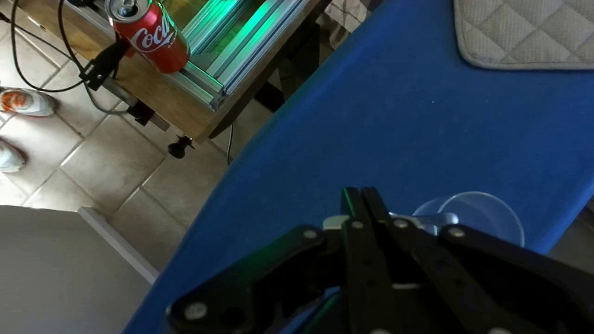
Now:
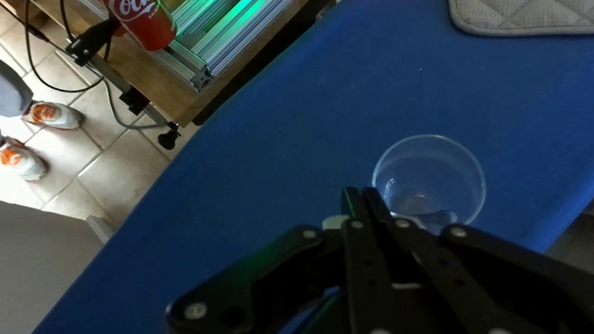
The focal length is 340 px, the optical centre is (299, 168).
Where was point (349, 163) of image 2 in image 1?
hidden
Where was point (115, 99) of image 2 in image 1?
hidden
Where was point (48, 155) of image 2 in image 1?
[25, 144]
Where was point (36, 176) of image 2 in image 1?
[15, 168]
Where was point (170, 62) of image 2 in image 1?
[185, 83]
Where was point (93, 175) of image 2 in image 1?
[77, 164]
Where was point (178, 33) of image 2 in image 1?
[191, 53]
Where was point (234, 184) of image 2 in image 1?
[273, 216]
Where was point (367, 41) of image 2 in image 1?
[383, 73]
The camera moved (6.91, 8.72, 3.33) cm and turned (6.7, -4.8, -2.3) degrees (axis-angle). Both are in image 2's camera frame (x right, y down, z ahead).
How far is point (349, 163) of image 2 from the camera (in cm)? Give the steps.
Match in image 1: hidden, so can't triangulate
Depth by eye ≈ 35.7 cm
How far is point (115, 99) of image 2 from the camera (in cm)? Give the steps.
Match in image 1: hidden, so can't triangulate
Depth by eye ≈ 151.4 cm
